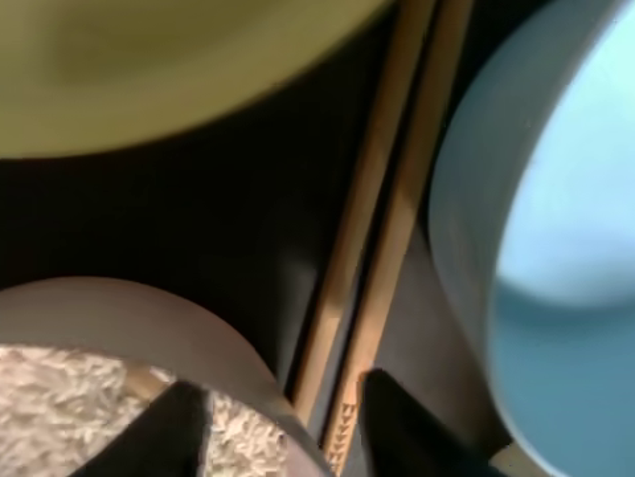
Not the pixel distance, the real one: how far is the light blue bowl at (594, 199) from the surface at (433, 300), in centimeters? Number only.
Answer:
5.2
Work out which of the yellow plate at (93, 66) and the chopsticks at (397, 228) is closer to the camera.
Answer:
yellow plate
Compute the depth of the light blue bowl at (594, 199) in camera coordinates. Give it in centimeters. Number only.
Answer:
12.6
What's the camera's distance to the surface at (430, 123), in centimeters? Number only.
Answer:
10.6
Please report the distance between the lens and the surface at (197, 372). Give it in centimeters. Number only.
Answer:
7.2
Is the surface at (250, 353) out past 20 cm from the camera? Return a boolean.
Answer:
False
